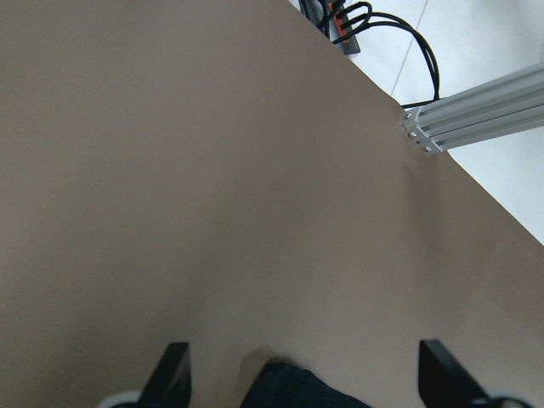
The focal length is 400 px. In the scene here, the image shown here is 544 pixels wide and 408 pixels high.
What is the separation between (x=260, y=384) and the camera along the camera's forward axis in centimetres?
35.4

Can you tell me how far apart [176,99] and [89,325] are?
211 mm

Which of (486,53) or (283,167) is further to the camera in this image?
(486,53)

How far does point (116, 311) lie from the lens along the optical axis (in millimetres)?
317

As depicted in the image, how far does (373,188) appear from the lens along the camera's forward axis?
48.7cm

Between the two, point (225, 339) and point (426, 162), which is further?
point (426, 162)

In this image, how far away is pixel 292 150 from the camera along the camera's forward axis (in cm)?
43.4

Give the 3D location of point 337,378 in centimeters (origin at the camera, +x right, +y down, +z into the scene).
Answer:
(6.6, 17.7, 40.6)

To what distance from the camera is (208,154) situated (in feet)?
1.25

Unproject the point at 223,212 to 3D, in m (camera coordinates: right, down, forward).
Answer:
(-0.046, 0.007, 0.379)

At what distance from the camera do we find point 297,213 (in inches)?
16.63

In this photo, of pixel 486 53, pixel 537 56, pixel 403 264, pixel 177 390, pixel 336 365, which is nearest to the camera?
pixel 177 390

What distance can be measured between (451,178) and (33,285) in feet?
1.71

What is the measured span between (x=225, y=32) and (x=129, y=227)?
0.23m

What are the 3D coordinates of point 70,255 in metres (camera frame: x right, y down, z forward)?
(-0.157, 0.039, 0.307)

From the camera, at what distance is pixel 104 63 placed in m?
0.34

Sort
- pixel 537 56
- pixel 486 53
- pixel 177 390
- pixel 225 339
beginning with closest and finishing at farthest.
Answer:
pixel 177 390, pixel 225 339, pixel 486 53, pixel 537 56

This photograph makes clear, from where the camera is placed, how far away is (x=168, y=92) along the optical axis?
37.1cm

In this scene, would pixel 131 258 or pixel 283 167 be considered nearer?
pixel 131 258

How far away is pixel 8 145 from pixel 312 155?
11.30 inches

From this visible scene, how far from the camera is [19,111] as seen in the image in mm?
306

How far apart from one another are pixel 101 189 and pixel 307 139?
225mm

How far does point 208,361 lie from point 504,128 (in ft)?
1.36
